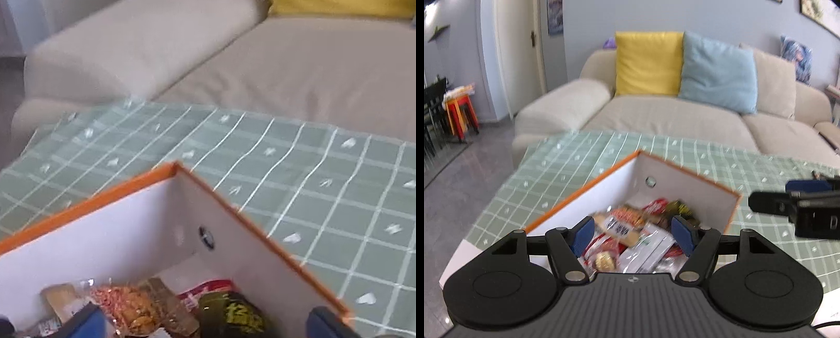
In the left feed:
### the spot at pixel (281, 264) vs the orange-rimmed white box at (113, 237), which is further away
The orange-rimmed white box at (113, 237)

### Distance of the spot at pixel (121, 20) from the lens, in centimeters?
95.4 centimetres

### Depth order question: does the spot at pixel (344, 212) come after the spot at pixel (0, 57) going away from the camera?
No

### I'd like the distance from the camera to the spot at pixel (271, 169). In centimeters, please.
57.7 centimetres

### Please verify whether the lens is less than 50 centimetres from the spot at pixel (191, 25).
No

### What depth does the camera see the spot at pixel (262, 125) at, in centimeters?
66.5 centimetres

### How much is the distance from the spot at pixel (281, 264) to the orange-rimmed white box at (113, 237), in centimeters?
16.4 centimetres

